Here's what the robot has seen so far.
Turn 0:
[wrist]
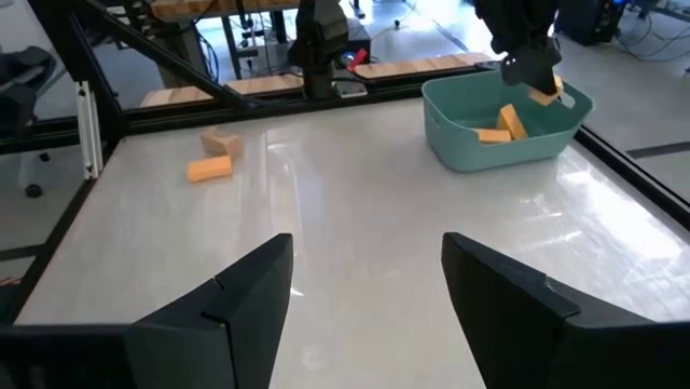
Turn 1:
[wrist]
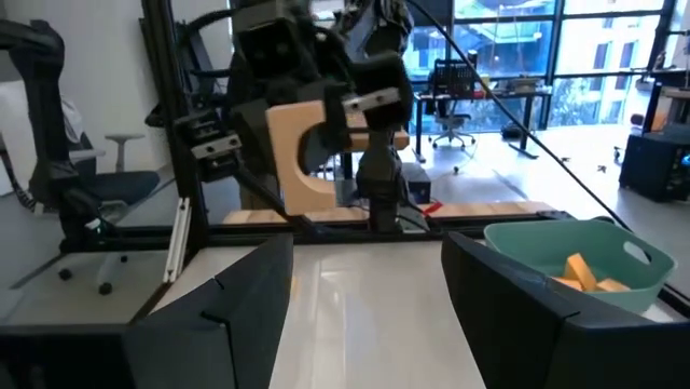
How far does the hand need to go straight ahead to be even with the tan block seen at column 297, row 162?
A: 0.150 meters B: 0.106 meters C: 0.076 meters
B
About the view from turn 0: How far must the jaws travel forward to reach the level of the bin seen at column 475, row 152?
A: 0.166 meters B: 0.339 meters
B
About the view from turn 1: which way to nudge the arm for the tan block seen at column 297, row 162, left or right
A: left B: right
A
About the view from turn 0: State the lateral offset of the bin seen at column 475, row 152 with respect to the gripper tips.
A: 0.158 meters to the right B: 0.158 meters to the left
A
